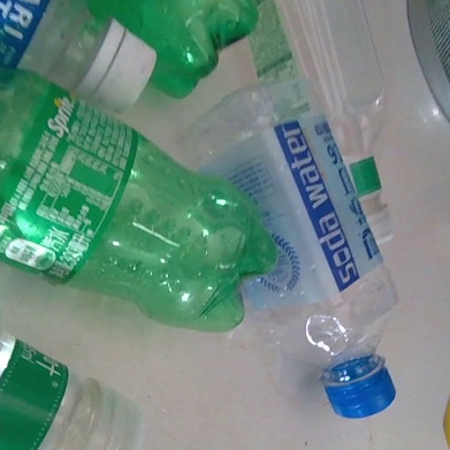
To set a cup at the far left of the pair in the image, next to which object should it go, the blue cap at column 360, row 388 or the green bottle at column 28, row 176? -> The green bottle.
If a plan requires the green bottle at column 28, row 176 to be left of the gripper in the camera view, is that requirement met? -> Yes.
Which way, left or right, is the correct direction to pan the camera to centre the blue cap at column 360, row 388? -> Right.
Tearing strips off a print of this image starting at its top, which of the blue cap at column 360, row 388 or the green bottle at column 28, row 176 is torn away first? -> The green bottle.
